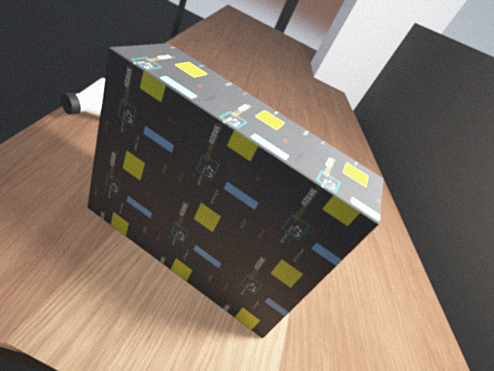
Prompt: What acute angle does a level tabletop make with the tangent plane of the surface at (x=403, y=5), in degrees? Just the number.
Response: 90

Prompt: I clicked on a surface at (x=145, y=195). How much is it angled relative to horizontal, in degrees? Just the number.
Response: 90

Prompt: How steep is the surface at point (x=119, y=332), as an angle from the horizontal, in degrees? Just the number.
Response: 0

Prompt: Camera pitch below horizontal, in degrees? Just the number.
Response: 35

